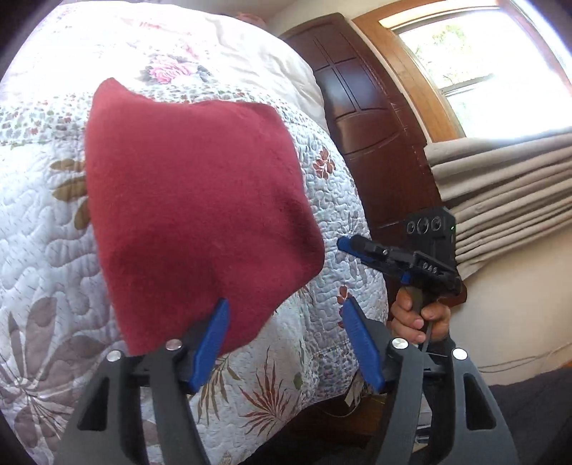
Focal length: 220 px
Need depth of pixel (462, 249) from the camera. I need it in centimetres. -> 69.6 cm, roughly.
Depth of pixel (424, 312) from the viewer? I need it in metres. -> Roughly 0.224 m from the viewpoint.
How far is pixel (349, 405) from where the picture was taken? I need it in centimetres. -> Close to 90.3 cm.
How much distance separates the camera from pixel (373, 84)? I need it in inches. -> The depth is 31.6 in.
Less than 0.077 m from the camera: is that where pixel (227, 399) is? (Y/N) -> N
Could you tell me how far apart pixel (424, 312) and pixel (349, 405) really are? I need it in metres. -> My estimate is 1.044 m.
